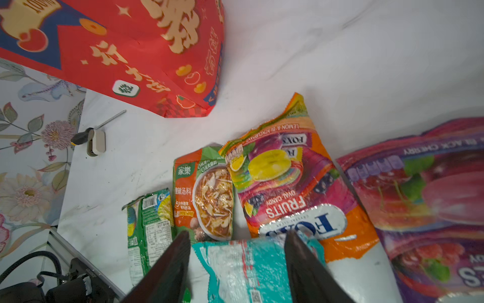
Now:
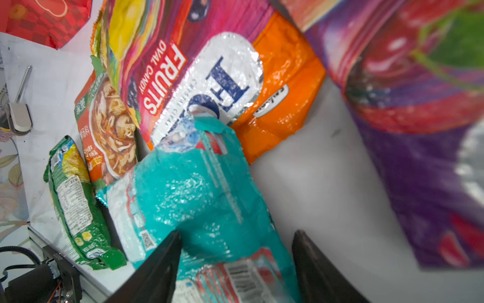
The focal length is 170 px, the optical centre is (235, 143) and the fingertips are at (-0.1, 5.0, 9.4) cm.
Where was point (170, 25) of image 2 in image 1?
[302, 187]
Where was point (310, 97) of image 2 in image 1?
[368, 246]
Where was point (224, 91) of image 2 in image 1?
[323, 226]
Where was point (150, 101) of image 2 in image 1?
[271, 211]
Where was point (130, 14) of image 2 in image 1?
[274, 167]
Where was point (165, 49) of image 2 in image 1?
[294, 195]
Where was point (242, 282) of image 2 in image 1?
out of view
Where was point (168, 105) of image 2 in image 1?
[283, 218]
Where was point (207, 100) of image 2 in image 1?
[310, 225]
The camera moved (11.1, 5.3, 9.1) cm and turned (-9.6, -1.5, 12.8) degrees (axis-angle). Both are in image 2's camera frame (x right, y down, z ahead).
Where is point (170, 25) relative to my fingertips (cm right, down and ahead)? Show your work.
In image 1: (302, 187)
Lens distortion: small
Without the rotation = (302, 187) rotated by (9.6, 1.5, -12.8) degrees = (311, 142)
Disparity in x = 311 − 170 = 141 px
Pixels from centre = 311 − 235 = 76 px
Depth = (focal length × move right − pixels from centre × move ahead) ÷ disparity = (170 × 11.1 − 76 × 9.1) ÷ 141 = (1887 − 691.6) ÷ 141 = 1195.4 ÷ 141 = 8.5 cm
Right of the camera ≈ -3.3 cm
Down from the camera ≈ -5.5 cm
From the fingertips = (right, down, depth) − fingertips = (-3.3, -5.5, 8.5) − (-0.1, 5.0, 9.4) = (-3.2, -10.5, -0.9) cm
Between the fingers? no
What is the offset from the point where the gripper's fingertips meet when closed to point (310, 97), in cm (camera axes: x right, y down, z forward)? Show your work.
In image 1: (368, 246)
Lens distortion: small, but non-square pixels can throw off triangulation
Depth by eye ≈ 7.7 cm
Right of the camera ≈ 3.4 cm
Down from the camera ≈ -1.9 cm
From the fingertips = (right, down, depth) − fingertips = (3.4, -1.9, 7.7) − (-0.1, 5.0, 9.4) = (3.5, -6.9, -1.7) cm
Between the fingers? no
